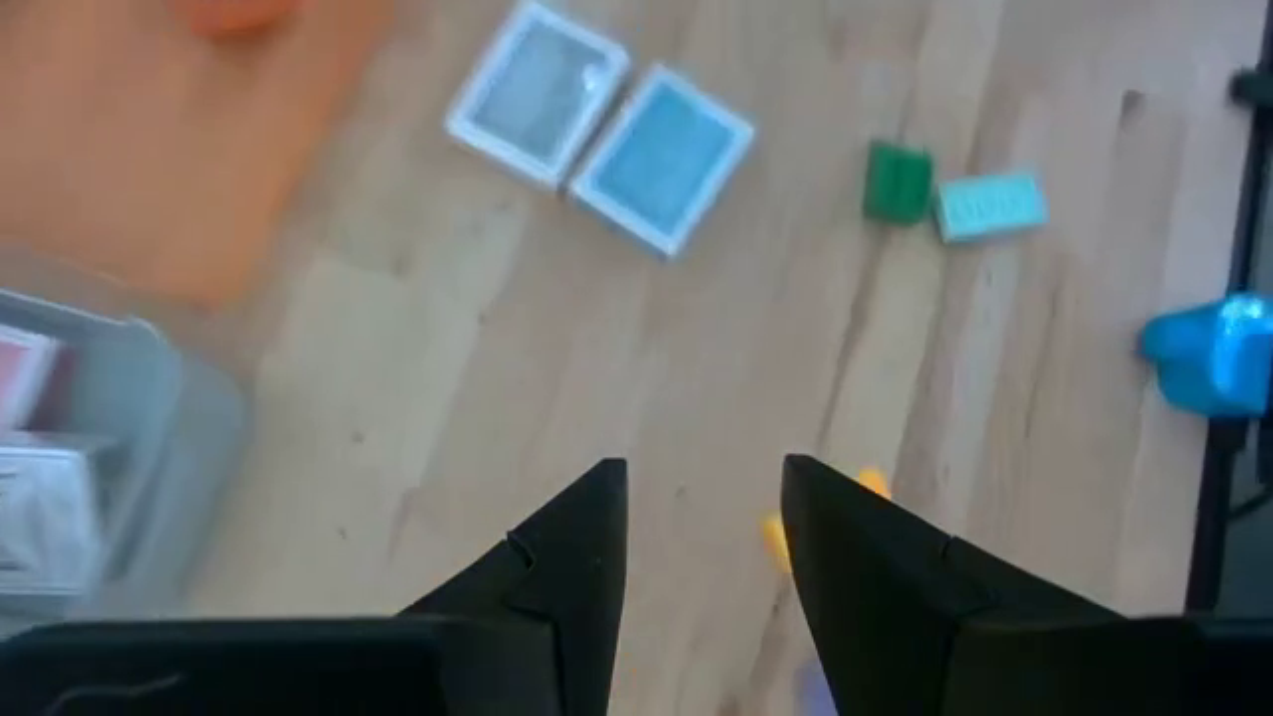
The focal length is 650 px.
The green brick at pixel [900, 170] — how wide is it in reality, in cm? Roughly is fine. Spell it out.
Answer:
four centimetres
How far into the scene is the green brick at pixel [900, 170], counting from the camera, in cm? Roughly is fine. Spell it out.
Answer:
thirty-six centimetres
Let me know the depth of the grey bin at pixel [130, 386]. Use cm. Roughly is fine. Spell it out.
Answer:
twenty-nine centimetres
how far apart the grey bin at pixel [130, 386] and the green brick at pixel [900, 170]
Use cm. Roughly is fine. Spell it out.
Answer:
forty centimetres
